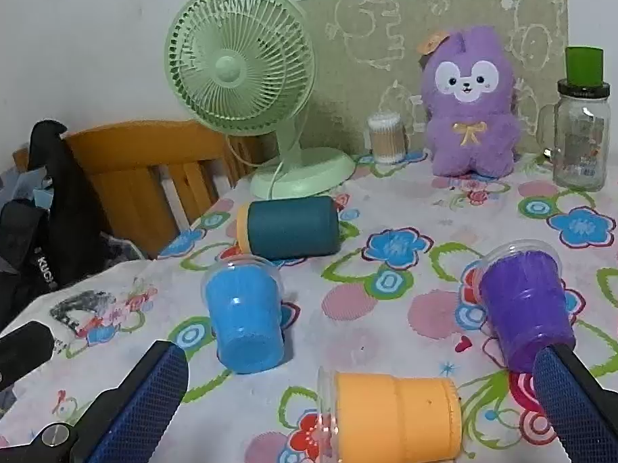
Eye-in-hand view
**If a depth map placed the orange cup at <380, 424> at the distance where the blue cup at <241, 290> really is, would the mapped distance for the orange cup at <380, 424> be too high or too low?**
too high

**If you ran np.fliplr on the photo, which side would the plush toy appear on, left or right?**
left

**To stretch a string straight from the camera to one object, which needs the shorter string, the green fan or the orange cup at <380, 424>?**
the orange cup

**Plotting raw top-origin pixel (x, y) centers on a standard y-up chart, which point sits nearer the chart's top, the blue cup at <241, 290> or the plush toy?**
the blue cup

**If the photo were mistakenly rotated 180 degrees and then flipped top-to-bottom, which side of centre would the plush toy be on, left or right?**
left

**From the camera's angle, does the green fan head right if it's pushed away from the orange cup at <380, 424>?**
no

